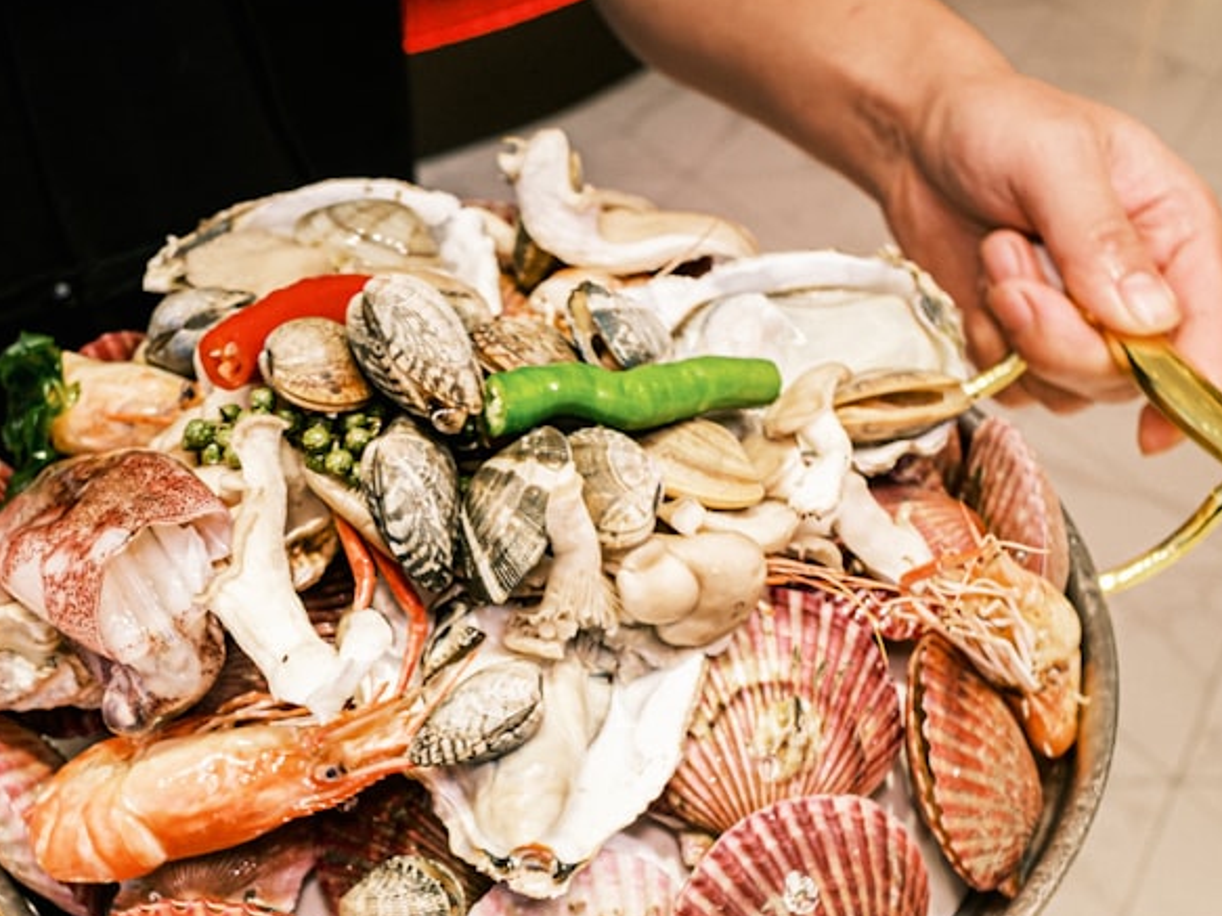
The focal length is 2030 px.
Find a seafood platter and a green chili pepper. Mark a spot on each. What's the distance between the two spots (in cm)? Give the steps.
Seafood platter: at (497, 665), depth ≈ 53.4 cm
Green chili pepper: at (625, 393), depth ≈ 55.3 cm
Gap across the image ≈ 8.2 cm
Depth gap = 55.3 - 53.4 = 1.9 cm
Straight-line distance = √(gap across the image² + depth gap²) = √(8.2² + 1.9²) = 8.4 cm
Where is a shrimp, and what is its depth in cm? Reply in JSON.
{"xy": [210, 784], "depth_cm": 53.9}
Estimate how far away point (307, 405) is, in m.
0.544
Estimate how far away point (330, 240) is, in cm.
63.4
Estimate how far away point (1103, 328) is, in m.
0.702
